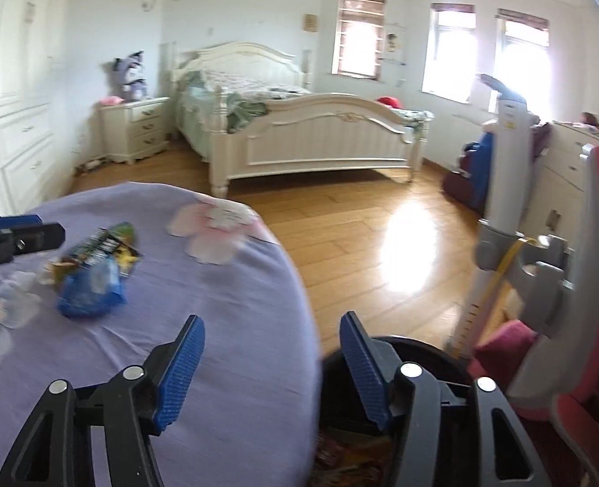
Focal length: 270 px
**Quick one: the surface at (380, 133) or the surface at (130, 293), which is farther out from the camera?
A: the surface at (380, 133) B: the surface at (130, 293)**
A

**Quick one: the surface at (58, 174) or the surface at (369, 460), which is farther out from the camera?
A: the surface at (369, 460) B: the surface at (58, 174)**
B

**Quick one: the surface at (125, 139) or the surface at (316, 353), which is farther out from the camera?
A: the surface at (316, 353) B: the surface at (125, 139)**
B

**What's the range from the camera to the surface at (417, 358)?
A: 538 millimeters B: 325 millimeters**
B

